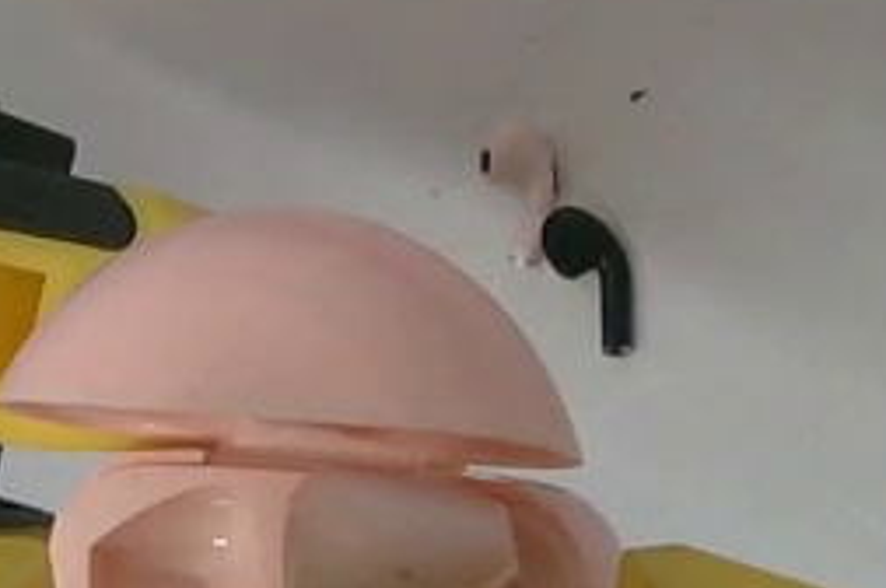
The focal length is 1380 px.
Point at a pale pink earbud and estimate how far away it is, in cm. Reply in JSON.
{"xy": [520, 159], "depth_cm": 30.8}
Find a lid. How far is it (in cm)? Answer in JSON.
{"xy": [264, 327], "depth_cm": 9.8}
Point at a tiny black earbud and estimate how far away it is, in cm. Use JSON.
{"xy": [583, 246], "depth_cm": 28.9}
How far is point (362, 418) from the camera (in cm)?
9.5
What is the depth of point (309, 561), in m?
0.094
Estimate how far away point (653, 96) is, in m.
0.297
